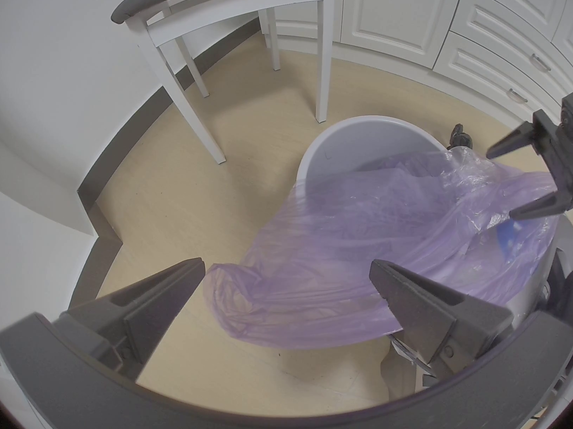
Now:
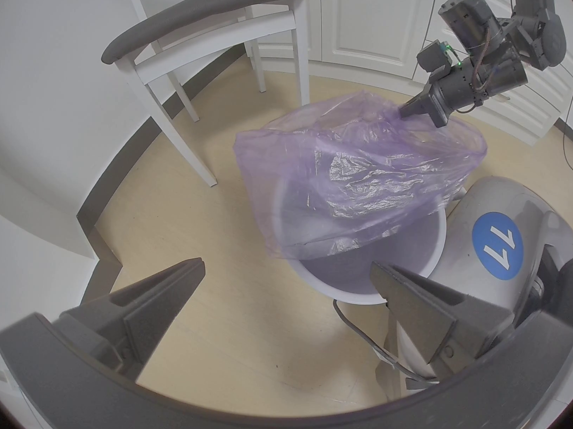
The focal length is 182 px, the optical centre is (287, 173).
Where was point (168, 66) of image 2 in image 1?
[182, 28]
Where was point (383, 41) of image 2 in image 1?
[406, 27]
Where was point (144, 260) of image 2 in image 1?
[145, 237]
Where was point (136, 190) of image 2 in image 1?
[140, 165]
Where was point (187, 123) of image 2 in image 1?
[197, 97]
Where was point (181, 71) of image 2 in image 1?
[193, 43]
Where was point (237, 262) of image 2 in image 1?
[243, 244]
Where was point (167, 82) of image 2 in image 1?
[178, 54]
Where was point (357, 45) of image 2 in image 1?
[379, 29]
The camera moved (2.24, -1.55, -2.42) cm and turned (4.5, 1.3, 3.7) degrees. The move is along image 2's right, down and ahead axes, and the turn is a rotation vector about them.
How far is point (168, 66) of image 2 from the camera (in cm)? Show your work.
Match in image 1: (182, 28)
Lens distortion: too large to triangulate
Depth ≈ 26.8 cm
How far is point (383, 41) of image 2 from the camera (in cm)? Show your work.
Match in image 1: (406, 27)
Lens distortion: too large to triangulate
Depth ≈ 54.9 cm
